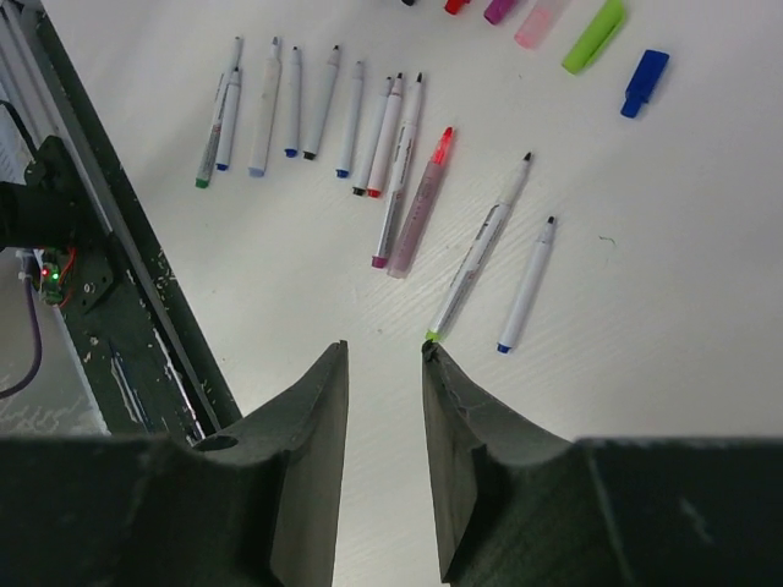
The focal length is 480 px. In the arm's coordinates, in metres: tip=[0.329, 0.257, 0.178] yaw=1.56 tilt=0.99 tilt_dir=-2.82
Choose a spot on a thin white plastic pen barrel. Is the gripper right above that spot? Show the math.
Thin white plastic pen barrel: at (518, 317)
Going straight down, the gripper lands at: (503, 328)
Gap right in the image ≈ 0.009 m
Gap up in the image ≈ 0.007 m
Image right, in the arm's axes = (cos(yaw), sin(yaw)) = (cos(1.56), sin(1.56)) = (0.011, 1.000)
Image up, in the arm's axes = (-sin(yaw), cos(yaw)) = (-1.000, 0.011)
Move = gap right × image right + gap up × image up = 0.009 × (0.011, 1.000) + 0.007 × (-1.000, 0.011) = (-0.007, 0.009) m
Goal = tip + move = (0.329, 0.257) + (-0.007, 0.009) = (0.322, 0.266) m
Length of the move = √((-0.007)² + 0.009²) = 0.011 m
Lined up (within 0.02 m)? 0.011 < 0.02, so yes
